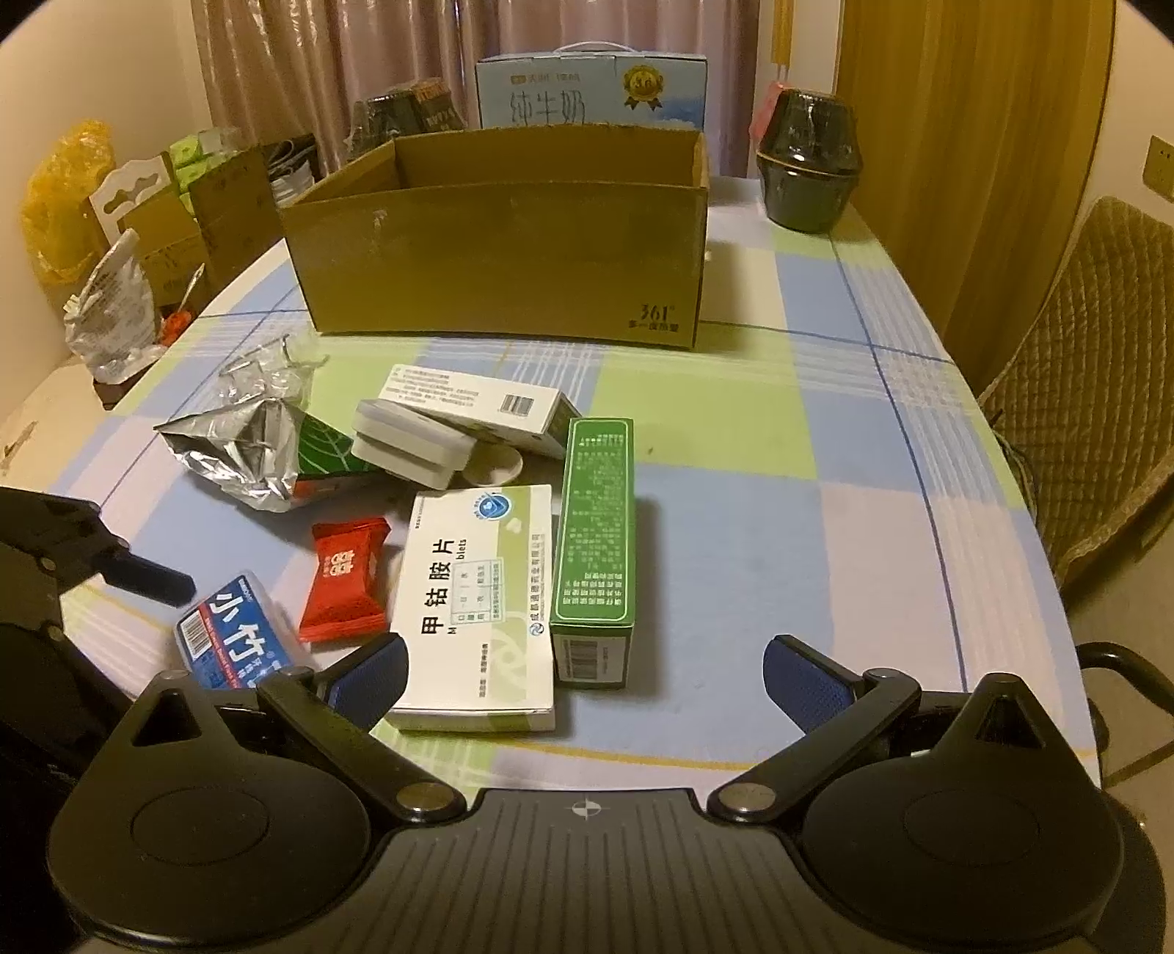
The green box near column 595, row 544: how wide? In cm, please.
3.1 cm.

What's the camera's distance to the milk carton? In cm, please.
50.3 cm.

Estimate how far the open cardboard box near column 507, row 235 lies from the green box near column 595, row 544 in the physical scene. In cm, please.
25.1 cm.

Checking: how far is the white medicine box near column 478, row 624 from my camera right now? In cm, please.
22.4 cm.

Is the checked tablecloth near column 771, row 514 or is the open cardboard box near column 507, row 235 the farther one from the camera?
The open cardboard box.

